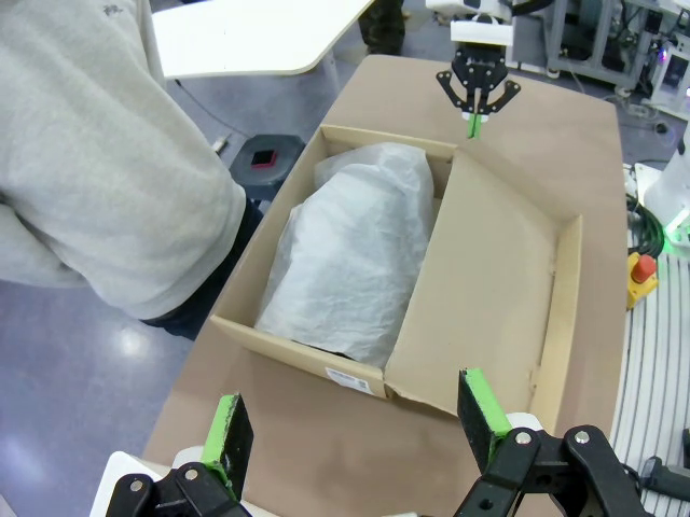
[request] Distance of the spot at pixel (123, 357) from the lens? (Unit: meters) A rough figure will do. Leave out the unit.
[reply] 1.64
[request] Report the depth value at the box at (291, 350). (Unit: meters) A rough figure will do. Leave out the unit.
[reply] 0.40
[request] How far into the scene is the spot at pixel (119, 401), counting from the camera? (Unit: meters) A rough figure will do. Leave out the unit.
[reply] 1.54
[request] How far does the spot at pixel (199, 85) lie from the point of view of this shot? (Unit: meters) A rough figure will do. Leave out the unit.
[reply] 2.52
[request] Looking at this photo, what's the depth of the spot at pixel (30, 301)? (Unit: meters) A rough figure will do. Leave out the unit.
[reply] 1.92
[request] how far is it the spot at pixel (132, 170) to the box at (291, 350)
(Unit: meters) A rough figure will do. Leave out the unit.
[reply] 0.33
[request] Next: the spot at pixel (85, 158) or the spot at pixel (142, 116), which is closer to the camera?
[reply] spot at pixel (85, 158)
[request] What's the distance from my viewpoint to the spot at pixel (132, 170)? (Unit: meters) A rough figure will do. Leave out the unit.
[reply] 0.47
